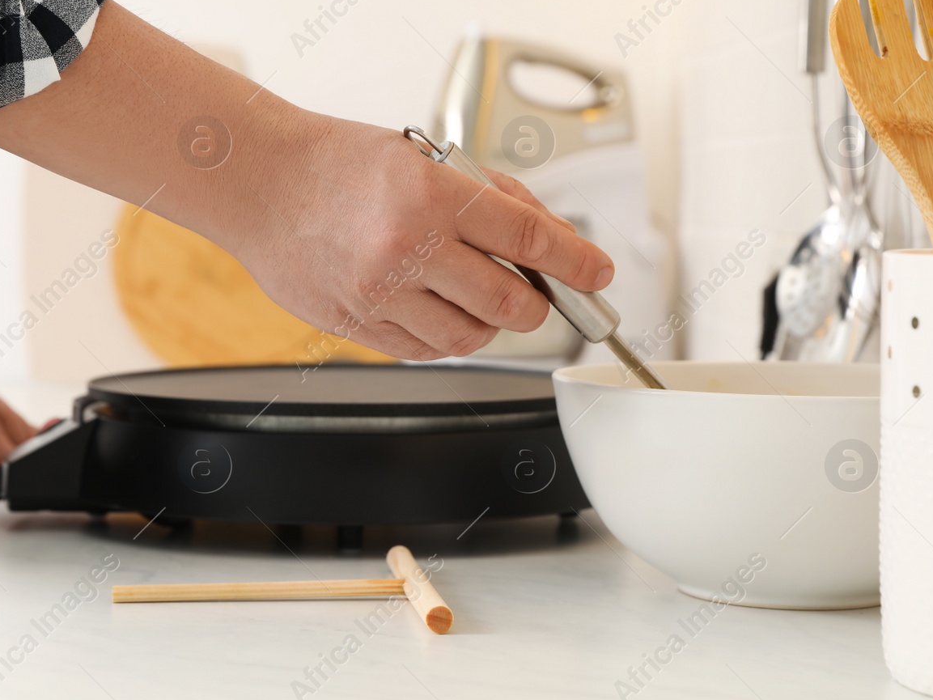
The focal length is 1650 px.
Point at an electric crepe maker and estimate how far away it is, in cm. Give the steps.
Position in the image: (301, 447)
Endpoints: (1, 468), (565, 447)
Size in pixels = √((565 - 1)² + (468 - 447)²) = 564 px
Physical size ≈ 32.2 cm
Distance from the camera = focal length × physical size / size in pixels = 1650 × 32.2 / 564 = 94.2 cm
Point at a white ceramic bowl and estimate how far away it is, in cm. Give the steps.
Position in the image: (735, 475)
Endpoints: (560, 413), (875, 524)
Size in pixels = √((875 - 560)² + (524 - 413)²) = 334 px
Physical size ≈ 16.4 cm
Distance from the camera = focal length × physical size / size in pixels = 1650 × 16.4 / 334 = 81.0 cm
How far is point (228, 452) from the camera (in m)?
0.926
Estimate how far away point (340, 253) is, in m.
0.850
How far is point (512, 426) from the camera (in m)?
0.954
